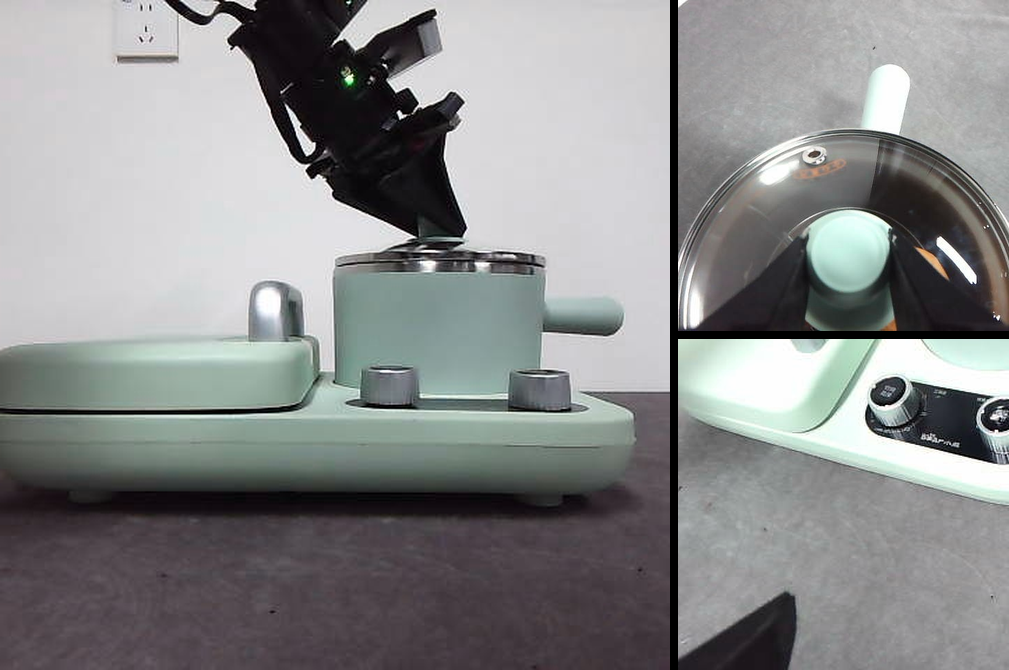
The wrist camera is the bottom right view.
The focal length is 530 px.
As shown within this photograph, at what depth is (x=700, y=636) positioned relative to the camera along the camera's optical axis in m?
0.430

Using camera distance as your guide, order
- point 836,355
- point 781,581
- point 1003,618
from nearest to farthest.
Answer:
point 1003,618
point 836,355
point 781,581

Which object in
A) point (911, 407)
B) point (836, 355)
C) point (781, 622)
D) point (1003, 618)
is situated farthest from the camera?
point (836, 355)

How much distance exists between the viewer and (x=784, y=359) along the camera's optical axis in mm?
406

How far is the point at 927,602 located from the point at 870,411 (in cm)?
14.3

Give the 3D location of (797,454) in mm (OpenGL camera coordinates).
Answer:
(-40, 44, -477)

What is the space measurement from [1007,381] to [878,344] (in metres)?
0.116

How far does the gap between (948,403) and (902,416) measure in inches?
1.34

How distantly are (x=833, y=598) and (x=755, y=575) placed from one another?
0.242ft

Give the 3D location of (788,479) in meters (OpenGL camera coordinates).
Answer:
(-0.046, 0.021, -0.467)

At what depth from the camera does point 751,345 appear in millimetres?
429

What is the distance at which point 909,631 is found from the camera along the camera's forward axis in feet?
1.181

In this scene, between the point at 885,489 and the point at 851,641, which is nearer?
the point at 851,641

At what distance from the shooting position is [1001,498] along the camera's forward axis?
12.95 inches

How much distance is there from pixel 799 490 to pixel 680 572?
0.116 meters

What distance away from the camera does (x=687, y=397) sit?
44.9 cm

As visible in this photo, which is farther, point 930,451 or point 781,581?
point 781,581

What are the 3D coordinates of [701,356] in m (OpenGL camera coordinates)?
(-0.111, 0.120, -0.448)

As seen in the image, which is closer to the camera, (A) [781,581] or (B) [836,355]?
(B) [836,355]

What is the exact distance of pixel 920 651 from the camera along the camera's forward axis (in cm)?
35.0

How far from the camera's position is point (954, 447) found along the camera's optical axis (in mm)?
346

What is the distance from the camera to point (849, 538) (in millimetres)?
414

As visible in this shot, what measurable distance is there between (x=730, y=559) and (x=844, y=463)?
124 millimetres
